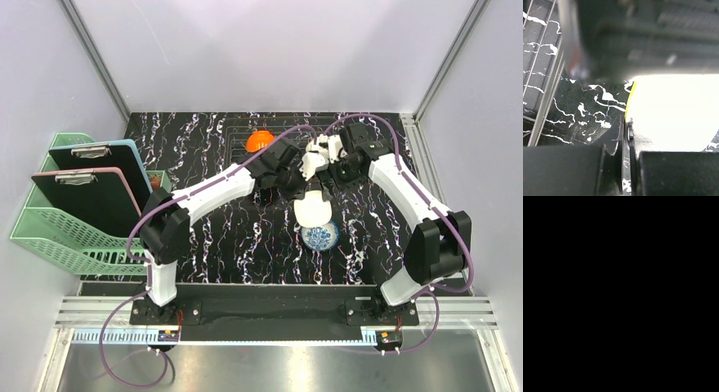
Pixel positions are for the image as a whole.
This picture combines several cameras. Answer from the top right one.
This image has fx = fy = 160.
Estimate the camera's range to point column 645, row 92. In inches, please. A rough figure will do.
5 in
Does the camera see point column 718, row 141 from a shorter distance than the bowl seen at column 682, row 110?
no
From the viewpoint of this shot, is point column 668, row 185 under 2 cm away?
no
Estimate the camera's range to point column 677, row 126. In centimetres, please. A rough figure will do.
17 cm
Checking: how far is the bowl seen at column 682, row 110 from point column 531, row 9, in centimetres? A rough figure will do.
28 cm
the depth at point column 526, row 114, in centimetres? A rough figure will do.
27 cm
